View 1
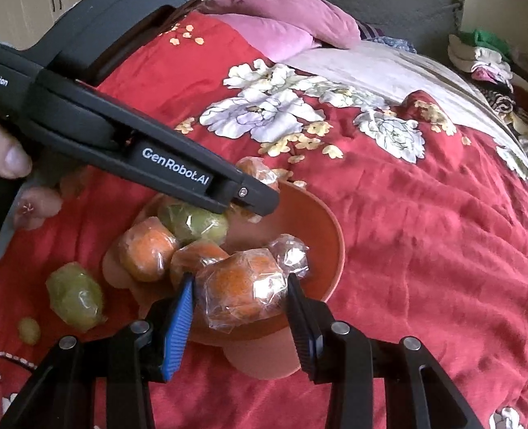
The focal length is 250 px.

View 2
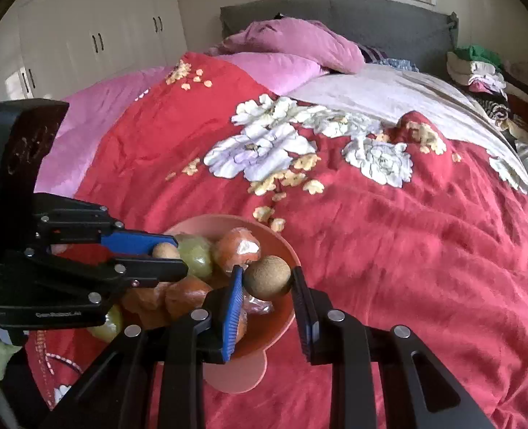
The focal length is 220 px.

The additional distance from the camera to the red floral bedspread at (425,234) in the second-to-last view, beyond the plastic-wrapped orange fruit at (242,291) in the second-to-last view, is 0.08 m.
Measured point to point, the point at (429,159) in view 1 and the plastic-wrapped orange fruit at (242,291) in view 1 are 0.29 m apart.
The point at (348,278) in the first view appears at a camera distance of 0.16 m.
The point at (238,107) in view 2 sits 0.43 m from the camera.
